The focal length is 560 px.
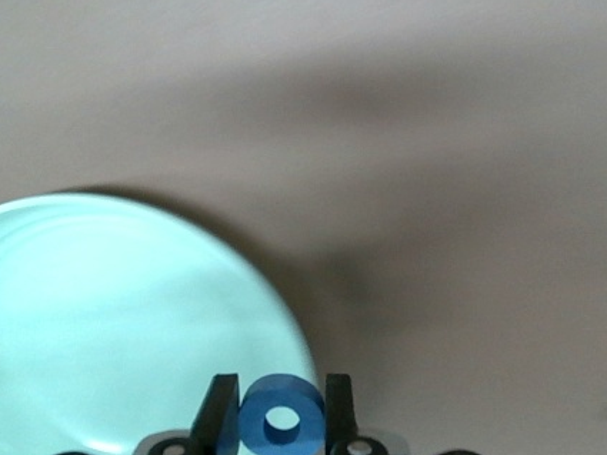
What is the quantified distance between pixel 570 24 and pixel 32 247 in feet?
0.827

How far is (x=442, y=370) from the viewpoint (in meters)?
0.277

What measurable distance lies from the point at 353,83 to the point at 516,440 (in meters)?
0.202

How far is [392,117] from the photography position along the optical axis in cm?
23.4

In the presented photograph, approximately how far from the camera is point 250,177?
0.246m

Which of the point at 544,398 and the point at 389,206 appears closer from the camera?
the point at 389,206

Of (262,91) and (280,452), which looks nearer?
(280,452)

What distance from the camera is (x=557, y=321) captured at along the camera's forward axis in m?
0.264

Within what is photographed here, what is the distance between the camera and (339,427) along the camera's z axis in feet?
0.433

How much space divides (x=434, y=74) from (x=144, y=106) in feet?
0.407

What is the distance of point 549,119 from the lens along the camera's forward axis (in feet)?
0.756

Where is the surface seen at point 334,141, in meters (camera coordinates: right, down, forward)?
(0.014, -0.037, 0.239)

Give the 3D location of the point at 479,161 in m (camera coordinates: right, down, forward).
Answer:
(0.077, -0.029, 0.239)

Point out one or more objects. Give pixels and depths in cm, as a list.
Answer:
- green plate (82, 334): 27.4 cm

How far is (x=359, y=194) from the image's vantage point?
24.7 centimetres

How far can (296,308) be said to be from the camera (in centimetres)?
26.8

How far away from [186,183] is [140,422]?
0.429ft

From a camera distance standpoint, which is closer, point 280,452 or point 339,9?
point 280,452
